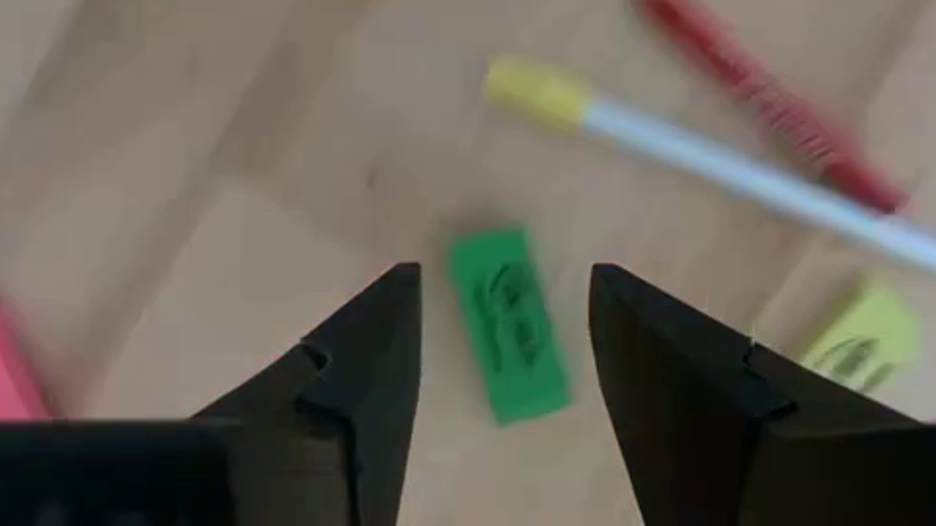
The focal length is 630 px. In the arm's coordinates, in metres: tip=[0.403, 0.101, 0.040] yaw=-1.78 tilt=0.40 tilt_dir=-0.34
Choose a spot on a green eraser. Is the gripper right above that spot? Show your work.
Green eraser: pixel (494, 279)
Going straight down, the gripper lands at: (484, 262)
Offset right in the picture ≈ 0.002 m
Offset up in the picture ≈ -0.005 m
Picture right, in the arm's axes = (cos(yaw), sin(yaw)) = (cos(-1.78), sin(-1.78)) = (-0.208, -0.978)
Picture up, in the arm's axes = (-sin(yaw), cos(yaw)) = (0.978, -0.208)
Move = offset right · picture right + offset up · picture up = 0.002 · (-0.208, -0.978) + (-0.005) · (0.978, -0.208) = (-0.005, -0.001) m
Target = tip + move = (0.403, 0.101) + (-0.005, -0.001) = (0.398, 0.100) m
Distance to move = √((-0.005)² + (-0.001)²) = 0.005 m
Lined up (within 0.02 m)? 0.005 < 0.02, so yes
